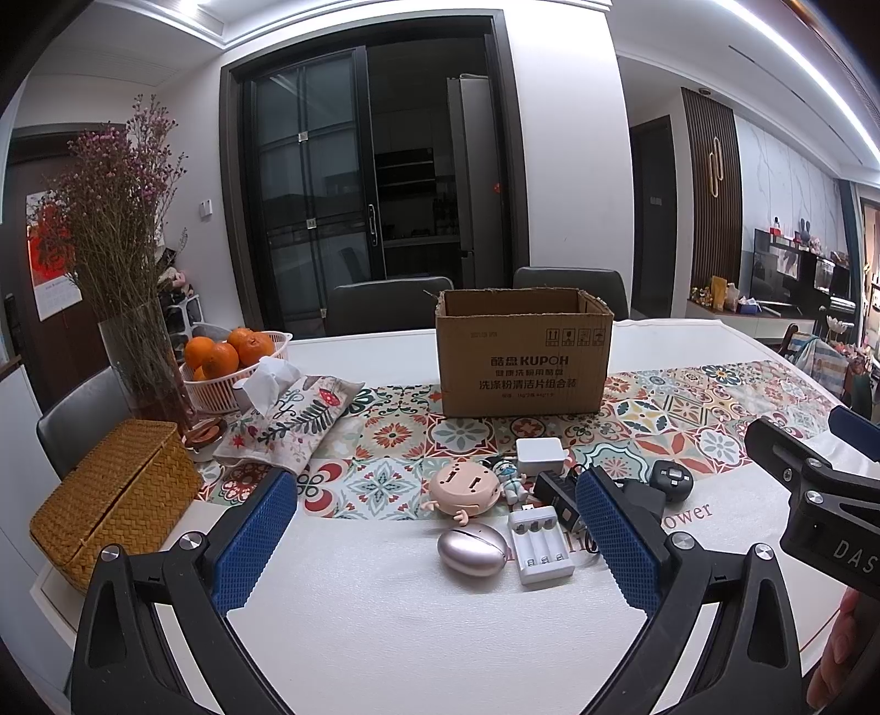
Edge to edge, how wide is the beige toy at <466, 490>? I'd say 0.065 meters.
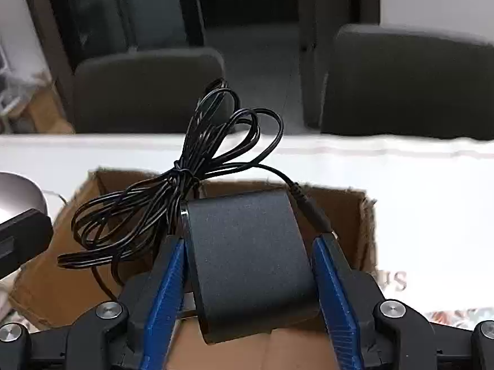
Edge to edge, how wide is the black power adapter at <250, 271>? I'd say 0.040 meters.
